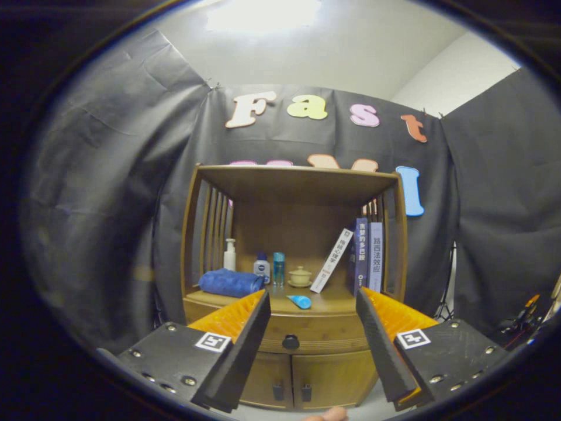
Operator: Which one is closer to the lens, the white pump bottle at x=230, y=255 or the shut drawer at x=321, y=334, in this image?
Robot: The shut drawer.
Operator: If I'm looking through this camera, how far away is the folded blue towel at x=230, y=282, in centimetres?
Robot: Approximately 47.3 centimetres.
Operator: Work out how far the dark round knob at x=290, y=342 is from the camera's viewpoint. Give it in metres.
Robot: Approximately 0.311 metres.
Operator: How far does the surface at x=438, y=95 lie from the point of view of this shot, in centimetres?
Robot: Approximately 91.7 centimetres.
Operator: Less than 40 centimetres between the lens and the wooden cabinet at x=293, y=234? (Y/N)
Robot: N.
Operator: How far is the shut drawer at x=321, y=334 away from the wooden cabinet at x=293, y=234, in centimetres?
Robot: Approximately 49.0 centimetres.
